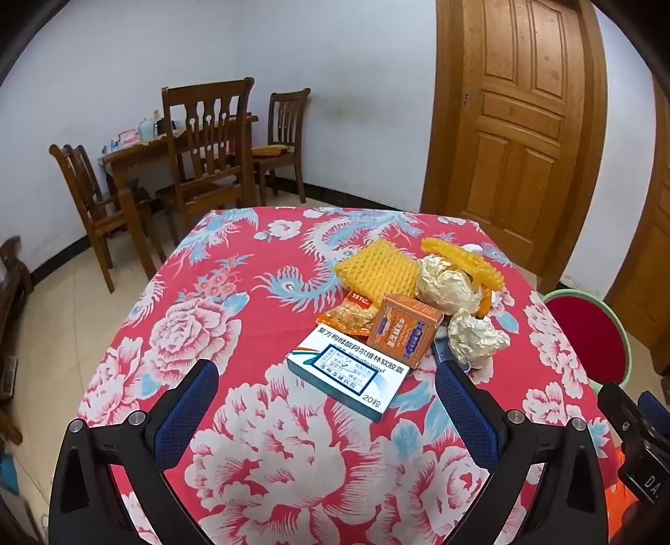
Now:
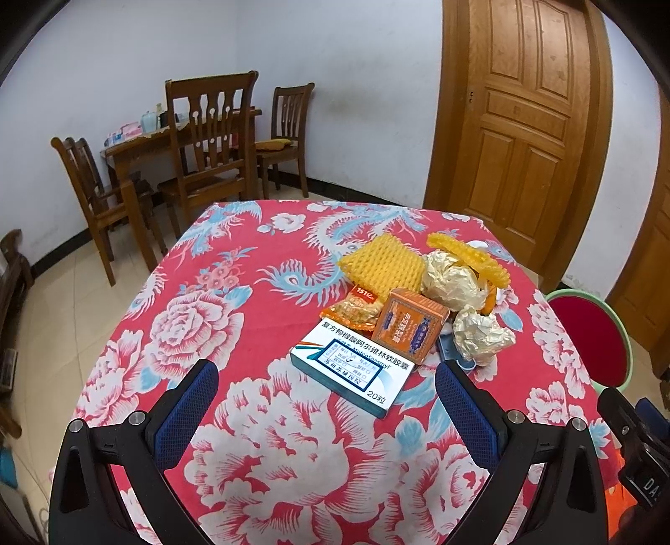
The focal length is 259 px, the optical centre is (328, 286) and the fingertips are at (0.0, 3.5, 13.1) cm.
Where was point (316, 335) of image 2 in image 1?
[312, 341]
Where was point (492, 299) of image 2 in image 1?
[487, 301]
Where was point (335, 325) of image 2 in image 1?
[330, 331]
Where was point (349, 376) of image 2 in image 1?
[345, 381]
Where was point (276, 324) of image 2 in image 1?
[273, 330]
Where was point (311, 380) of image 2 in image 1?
[308, 385]
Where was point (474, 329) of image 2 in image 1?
[468, 333]
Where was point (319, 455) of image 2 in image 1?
[316, 458]
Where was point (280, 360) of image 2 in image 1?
[277, 365]
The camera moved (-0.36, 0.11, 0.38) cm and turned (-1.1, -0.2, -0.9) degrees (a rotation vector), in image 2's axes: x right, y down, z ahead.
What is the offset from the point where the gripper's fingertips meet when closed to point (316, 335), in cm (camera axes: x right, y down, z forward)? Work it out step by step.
In image 1: (312, 341)
Lens distortion: small
Without the rotation = (312, 341) rotated by (1.1, 0.2, 0.9) degrees = (312, 336)
Shift in x = 312 − 316 = -4 px, too small to triangulate
Estimated depth ≈ 21.6 cm
Right of the camera = (x − centre x) × depth / focal length = (316 − 328) × 21.6 / 259 = -1.0 cm
Down from the camera = (y − centre y) × depth / focal length = (335 − 286) × 21.6 / 259 = 4.1 cm
From the fingertips = (right, down, depth) − fingertips = (-1.0, 4.1, 21.6) − (0.0, 3.5, 13.1) = (-1.0, 0.6, 8.5) cm
Would the fingertips close on that exact spot? no
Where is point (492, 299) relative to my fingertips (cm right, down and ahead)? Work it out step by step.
In image 1: (487, 301)
Lens distortion: too large to triangulate
Estimated depth ≈ 24.5 cm
Right of the camera ≈ 18.1 cm
Down from the camera ≈ 1.3 cm
From the fingertips = (right, down, depth) − fingertips = (18.1, 1.3, 24.5) − (0.0, 3.5, 13.1) = (18.1, -2.2, 11.4) cm
Would the fingertips close on that exact spot? no
